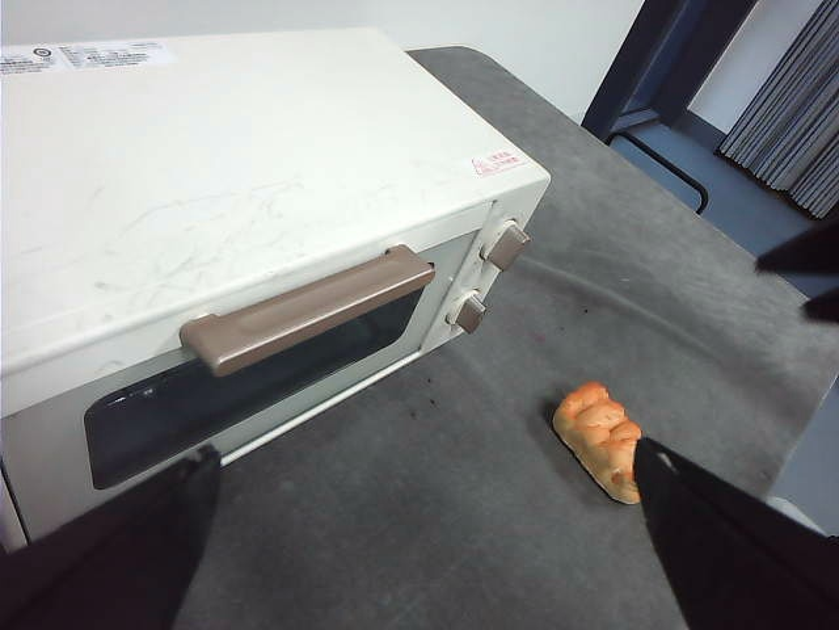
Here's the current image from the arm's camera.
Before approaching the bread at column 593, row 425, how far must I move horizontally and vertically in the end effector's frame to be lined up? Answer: right: 13.9 cm, down: 19.6 cm
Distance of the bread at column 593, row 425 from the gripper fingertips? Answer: around 41.7 cm
